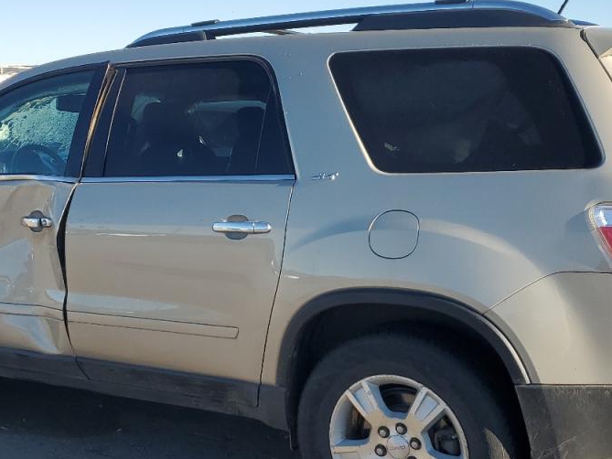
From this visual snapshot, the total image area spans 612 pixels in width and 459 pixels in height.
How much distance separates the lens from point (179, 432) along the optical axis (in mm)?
4926

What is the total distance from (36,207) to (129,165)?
50 centimetres

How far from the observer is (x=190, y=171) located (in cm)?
406

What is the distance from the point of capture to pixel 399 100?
3643 mm

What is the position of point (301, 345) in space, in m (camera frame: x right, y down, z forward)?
(-0.02, 0.45, 3.78)

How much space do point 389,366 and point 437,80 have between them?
106 centimetres

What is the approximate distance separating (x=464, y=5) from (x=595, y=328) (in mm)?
1425

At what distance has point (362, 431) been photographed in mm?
3689

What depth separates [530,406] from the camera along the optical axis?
10.8 feet

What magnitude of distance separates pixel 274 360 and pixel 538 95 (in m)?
1.40

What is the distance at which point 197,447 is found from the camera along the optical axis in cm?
473

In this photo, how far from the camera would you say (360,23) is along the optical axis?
390 centimetres

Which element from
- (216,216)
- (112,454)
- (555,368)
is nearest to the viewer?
(555,368)

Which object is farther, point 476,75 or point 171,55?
point 171,55

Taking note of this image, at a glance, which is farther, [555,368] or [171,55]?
[171,55]

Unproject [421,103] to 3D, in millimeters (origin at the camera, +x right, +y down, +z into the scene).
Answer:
(426, -464, 3601)

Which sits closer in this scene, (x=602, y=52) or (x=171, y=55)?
(x=602, y=52)

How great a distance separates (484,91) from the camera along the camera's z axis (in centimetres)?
351

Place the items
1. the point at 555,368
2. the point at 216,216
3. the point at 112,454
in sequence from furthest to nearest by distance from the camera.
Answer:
the point at 112,454 → the point at 216,216 → the point at 555,368

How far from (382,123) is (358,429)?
1168 mm

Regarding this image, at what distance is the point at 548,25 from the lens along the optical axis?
11.6 feet

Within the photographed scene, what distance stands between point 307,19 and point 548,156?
1.27 metres

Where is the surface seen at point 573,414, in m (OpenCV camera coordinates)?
(0.90, 0.62, 3.26)
